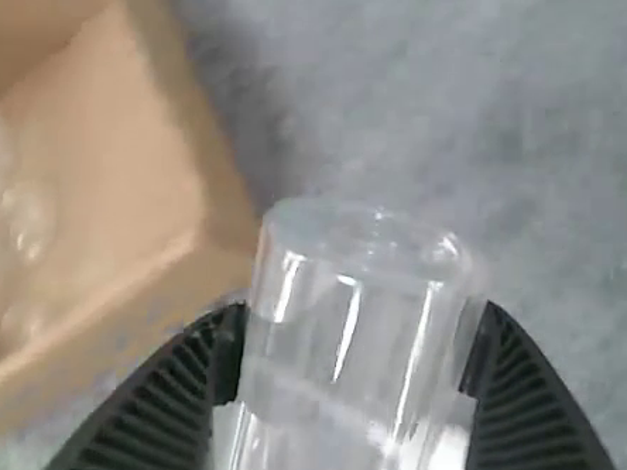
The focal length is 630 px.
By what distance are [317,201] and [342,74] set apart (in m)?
0.05

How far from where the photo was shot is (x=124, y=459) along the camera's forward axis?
90 mm

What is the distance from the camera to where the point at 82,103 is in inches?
11.75

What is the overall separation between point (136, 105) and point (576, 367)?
209 millimetres

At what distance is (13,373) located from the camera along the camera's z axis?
228 millimetres

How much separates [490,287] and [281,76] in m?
0.12

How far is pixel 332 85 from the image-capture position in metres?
0.25

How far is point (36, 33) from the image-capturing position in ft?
0.98

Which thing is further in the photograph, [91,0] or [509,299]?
[91,0]

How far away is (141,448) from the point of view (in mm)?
93

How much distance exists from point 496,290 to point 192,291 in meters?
0.11

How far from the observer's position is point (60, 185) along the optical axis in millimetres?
297

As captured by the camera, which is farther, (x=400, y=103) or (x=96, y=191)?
(x=96, y=191)

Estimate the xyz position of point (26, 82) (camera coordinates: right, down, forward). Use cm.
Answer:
(-13.8, -7.3, 31.5)

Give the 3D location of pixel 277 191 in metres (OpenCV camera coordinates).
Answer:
(-0.014, -0.017, 0.250)

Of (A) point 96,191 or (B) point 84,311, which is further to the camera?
(A) point 96,191

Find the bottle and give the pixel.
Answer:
[356,263]

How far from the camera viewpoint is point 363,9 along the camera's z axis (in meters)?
0.25
